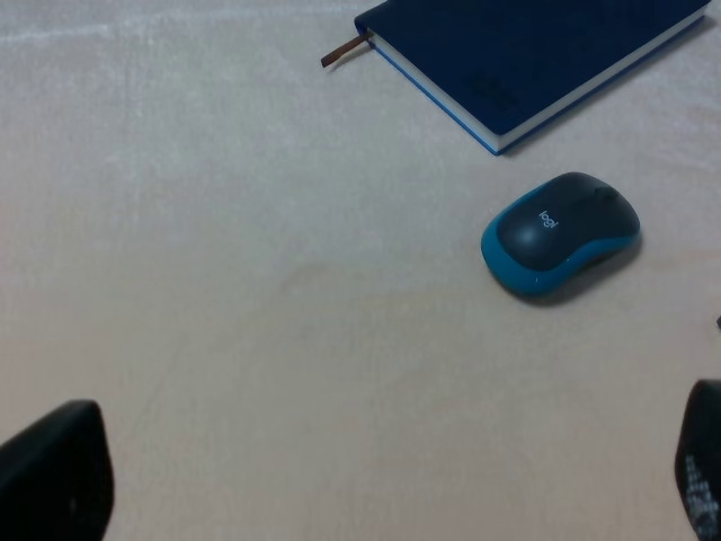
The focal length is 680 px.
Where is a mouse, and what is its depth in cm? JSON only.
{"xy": [561, 233], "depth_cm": 37.9}
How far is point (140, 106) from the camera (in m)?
0.478
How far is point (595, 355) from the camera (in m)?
0.374
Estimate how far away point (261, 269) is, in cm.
40.8
